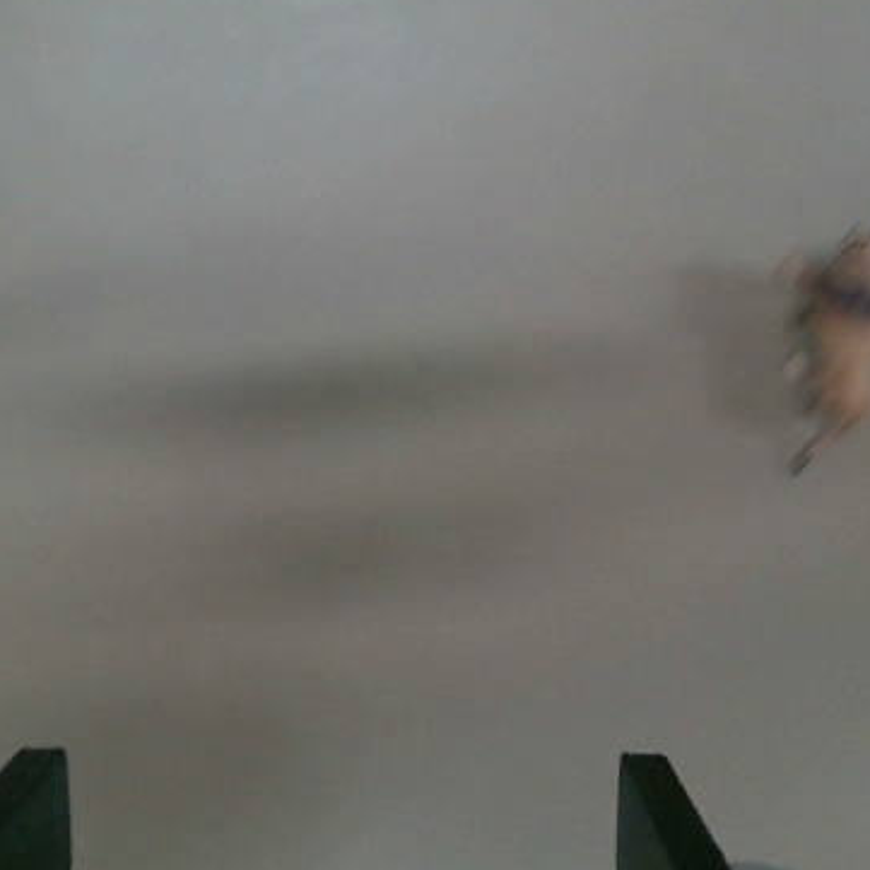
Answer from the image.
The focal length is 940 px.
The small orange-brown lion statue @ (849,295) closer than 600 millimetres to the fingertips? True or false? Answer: True
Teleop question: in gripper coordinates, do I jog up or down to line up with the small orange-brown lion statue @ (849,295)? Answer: Up
